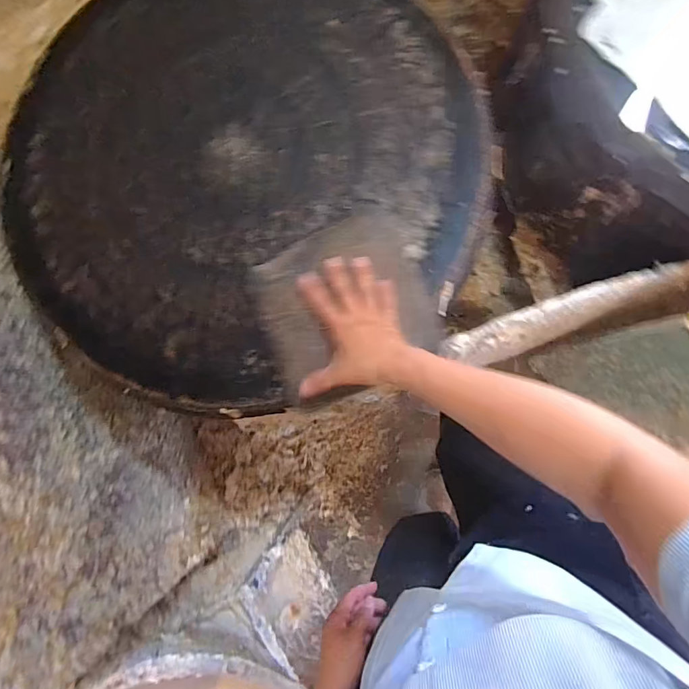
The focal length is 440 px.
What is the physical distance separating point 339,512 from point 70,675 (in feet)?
2.282

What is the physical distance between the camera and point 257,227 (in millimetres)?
543

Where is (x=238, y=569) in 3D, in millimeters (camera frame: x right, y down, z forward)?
(-228, 487, 1030)

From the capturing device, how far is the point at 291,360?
53.3 centimetres

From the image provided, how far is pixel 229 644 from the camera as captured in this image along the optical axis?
26.59 inches

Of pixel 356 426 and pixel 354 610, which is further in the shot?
pixel 356 426

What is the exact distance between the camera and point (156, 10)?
1.925 feet

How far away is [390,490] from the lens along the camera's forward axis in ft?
4.159

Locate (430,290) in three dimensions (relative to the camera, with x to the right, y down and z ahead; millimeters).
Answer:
(104, -66, 514)

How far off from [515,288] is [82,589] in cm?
102.4

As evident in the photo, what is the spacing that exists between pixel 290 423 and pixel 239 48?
885 millimetres

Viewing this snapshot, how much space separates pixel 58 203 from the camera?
0.585 metres

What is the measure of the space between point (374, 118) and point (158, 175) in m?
0.285

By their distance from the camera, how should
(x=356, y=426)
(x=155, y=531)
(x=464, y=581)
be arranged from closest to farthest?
(x=464, y=581), (x=155, y=531), (x=356, y=426)

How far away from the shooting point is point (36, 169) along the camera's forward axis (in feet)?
1.930

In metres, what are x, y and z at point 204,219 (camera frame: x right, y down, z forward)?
(-0.173, -0.159, 0.551)

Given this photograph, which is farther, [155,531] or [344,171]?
[155,531]

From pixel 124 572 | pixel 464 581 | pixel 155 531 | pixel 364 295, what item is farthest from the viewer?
pixel 155 531

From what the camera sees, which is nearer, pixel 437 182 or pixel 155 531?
pixel 437 182

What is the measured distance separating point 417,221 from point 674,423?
612 millimetres

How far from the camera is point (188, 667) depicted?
56.3cm

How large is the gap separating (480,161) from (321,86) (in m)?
0.229

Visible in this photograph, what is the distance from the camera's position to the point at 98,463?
856mm
